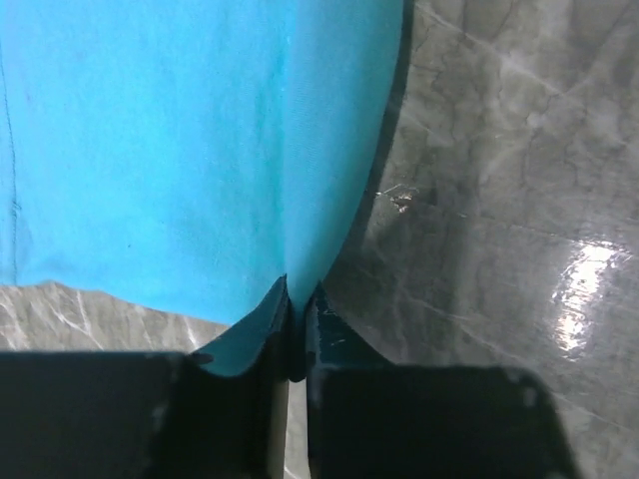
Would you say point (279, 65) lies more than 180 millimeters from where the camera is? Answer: No.
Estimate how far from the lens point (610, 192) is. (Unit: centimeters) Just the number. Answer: 11.1
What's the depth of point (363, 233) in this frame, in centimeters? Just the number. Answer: 14.2
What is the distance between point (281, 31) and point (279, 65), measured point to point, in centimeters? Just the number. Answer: 1.1
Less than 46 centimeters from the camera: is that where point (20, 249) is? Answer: Yes.
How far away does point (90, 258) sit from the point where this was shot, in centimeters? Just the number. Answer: 19.0
